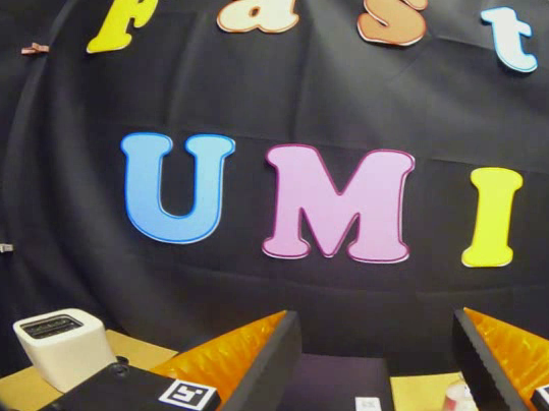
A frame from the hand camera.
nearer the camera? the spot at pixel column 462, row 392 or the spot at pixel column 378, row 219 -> the spot at pixel column 462, row 392
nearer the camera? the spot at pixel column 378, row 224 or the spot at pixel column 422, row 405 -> the spot at pixel column 422, row 405
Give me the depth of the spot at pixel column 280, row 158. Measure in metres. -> 0.791 m
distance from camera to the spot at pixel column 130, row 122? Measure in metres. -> 0.852 m
